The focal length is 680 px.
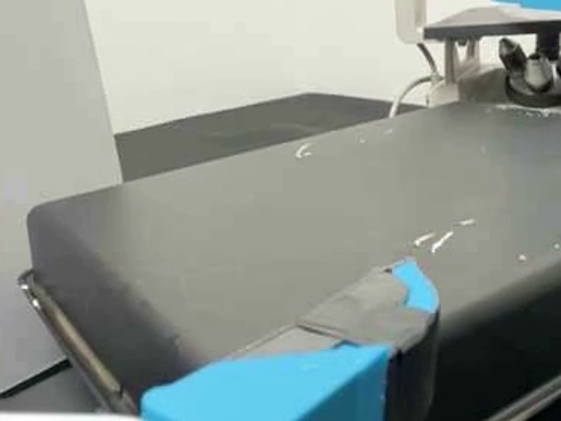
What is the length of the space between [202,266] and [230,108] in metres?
1.215

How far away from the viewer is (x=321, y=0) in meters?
1.452

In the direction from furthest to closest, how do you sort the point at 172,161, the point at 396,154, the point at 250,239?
the point at 172,161 → the point at 396,154 → the point at 250,239

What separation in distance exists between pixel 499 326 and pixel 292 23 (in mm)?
1381

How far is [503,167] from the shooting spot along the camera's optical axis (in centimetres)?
37.8

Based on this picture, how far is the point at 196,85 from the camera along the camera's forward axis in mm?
1426

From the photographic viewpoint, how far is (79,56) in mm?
453

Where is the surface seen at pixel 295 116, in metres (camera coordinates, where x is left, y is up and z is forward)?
(-0.030, 0.184, 1.319)

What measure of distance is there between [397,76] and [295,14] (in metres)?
0.300

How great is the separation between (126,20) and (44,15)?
914mm

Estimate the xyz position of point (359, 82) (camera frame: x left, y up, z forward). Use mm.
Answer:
(-171, 275, 1452)

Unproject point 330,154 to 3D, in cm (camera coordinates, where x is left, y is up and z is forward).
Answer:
(-3.4, 3.8, 45.1)

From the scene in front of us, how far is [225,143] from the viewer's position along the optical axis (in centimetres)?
116.1

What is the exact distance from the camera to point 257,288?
26.8cm

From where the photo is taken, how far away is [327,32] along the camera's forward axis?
1.471 m

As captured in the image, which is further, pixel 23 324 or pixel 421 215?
pixel 23 324

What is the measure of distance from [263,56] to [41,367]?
1.135m

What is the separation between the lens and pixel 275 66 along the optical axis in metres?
1.534

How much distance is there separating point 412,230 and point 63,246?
183 mm

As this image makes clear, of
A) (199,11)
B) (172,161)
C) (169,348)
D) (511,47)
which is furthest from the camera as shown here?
(199,11)

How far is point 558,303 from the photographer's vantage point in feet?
0.824

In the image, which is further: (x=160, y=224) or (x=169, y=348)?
(x=160, y=224)

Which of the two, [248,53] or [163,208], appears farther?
[248,53]
